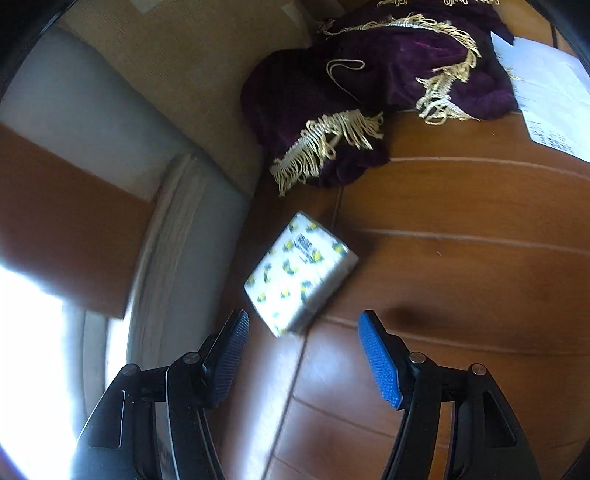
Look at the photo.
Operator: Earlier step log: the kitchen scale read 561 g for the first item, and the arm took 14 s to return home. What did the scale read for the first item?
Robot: The scale read 561 g for the first item.
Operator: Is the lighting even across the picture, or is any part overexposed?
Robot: It is uneven, with a blown-out bright patch at the lower left and dimmer light elsewhere.
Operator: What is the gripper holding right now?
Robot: Nothing, its fingers are open.
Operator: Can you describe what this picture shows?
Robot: A gripper with blue-padded fingers is above a brown wooden surface with a small white patterned box on it, dark purple fabric with gold fringe behind, and a piece of white paper at the upper right.
Operator: distance from camera to the patterned tissue pack at 301,271? Round it. Use a full sentence.
Robot: The camera sees the patterned tissue pack at 301,271 at a depth of 14 cm.
